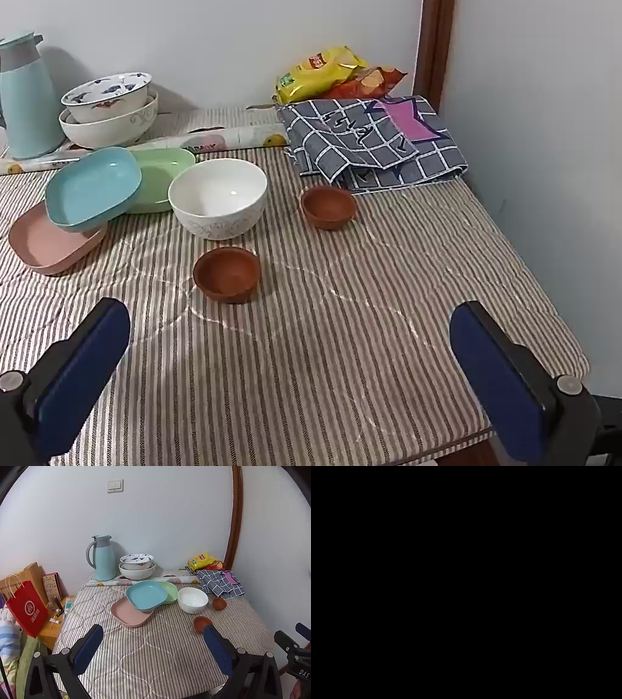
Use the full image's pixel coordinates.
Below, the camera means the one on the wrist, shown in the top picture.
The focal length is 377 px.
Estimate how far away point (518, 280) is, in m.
0.41
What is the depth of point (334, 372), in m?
0.32
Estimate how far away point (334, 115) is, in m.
0.60
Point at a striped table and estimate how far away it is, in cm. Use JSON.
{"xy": [282, 365], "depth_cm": 32.8}
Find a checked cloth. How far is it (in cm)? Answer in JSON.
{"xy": [375, 145], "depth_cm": 58.2}
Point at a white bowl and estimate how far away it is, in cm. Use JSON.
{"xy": [217, 196], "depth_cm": 49.8}
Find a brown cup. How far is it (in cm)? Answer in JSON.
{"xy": [226, 273], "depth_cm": 40.6}
